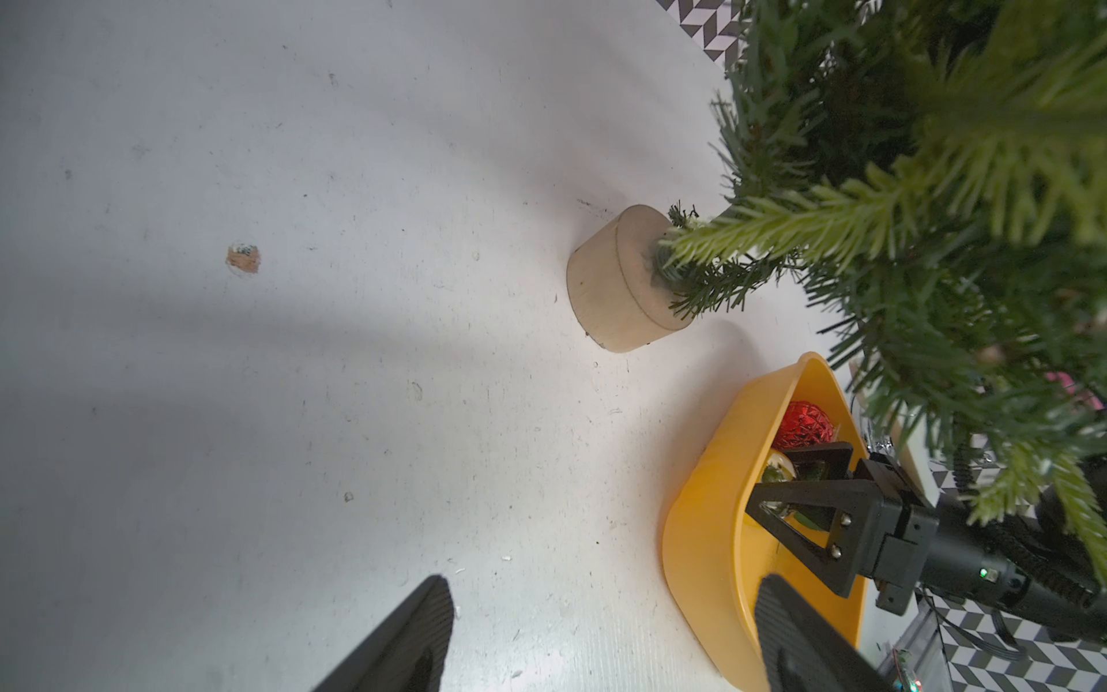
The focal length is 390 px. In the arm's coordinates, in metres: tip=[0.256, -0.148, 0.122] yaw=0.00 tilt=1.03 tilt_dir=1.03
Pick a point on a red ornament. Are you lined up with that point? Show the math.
Red ornament: pixel (804, 424)
Going straight down, the gripper lands at: (414, 549)
Gap right in the picture ≈ 0.308 m
Gap up in the picture ≈ 0.084 m
Picture right, in the arm's axes = (cos(yaw), sin(yaw)) = (cos(0.00), sin(0.00)) = (1.000, 0.000)
Picture up, in the arm's axes = (-sin(yaw), cos(yaw)) = (0.000, 1.000)
Move = gap right · picture right + gap up · picture up = 0.308 · (1.000, 0.000) + 0.084 · (0.000, 1.000) = (0.308, 0.084) m
New position = tip + move = (0.256, -0.148) + (0.308, 0.084) = (0.564, -0.064) m
Length of the move = √(0.308² + 0.084²) = 0.319 m
Lined up (within 0.02 m)? 0.319 ≥ 0.02, so no
